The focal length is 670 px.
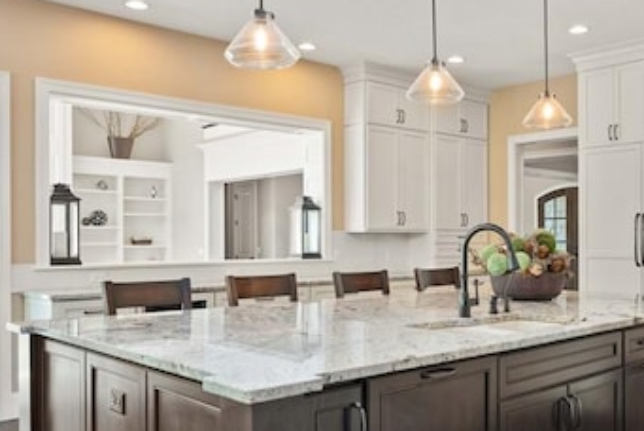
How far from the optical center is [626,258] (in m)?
5.29

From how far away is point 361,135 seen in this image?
619 cm

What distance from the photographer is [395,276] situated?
626cm

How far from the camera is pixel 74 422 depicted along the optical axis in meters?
2.41

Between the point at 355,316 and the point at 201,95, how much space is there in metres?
3.24

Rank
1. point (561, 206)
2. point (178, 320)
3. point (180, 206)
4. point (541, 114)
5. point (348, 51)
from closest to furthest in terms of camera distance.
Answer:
point (178, 320) < point (541, 114) < point (348, 51) < point (561, 206) < point (180, 206)

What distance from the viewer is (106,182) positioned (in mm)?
10838

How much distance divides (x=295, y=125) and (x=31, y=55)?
2103mm

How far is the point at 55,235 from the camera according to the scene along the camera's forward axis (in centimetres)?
489

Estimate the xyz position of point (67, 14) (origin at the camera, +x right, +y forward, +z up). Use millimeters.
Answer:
(-1711, 4961, 1366)

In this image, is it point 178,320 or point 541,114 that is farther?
point 541,114

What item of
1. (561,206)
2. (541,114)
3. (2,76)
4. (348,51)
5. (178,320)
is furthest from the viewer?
(561,206)

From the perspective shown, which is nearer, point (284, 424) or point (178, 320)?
point (284, 424)

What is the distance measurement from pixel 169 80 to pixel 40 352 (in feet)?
10.2

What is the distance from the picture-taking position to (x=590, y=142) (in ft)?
18.3

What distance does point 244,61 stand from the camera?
286 cm

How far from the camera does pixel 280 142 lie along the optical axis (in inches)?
361

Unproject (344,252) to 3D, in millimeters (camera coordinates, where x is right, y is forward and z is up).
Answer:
(234, 6358, -356)

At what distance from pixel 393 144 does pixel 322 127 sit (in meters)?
0.71

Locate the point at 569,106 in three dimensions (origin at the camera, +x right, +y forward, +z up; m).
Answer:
(2.41, 6.27, 1.06)

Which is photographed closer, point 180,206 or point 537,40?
point 537,40

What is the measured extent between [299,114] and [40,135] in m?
2.12

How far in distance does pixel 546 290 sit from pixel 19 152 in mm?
3553
